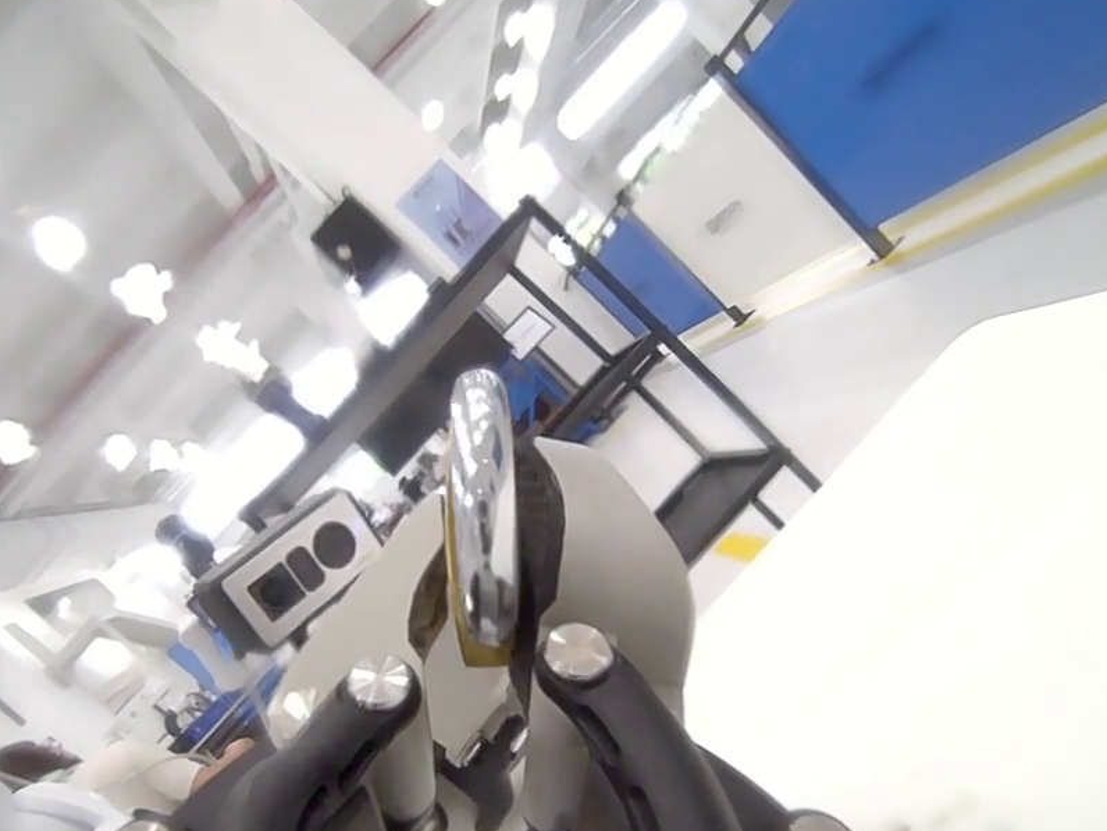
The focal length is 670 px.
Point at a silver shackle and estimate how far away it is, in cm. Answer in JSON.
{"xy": [477, 457], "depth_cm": 10.4}
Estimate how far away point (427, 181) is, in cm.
330.0
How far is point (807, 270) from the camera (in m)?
3.372
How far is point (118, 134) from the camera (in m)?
3.768
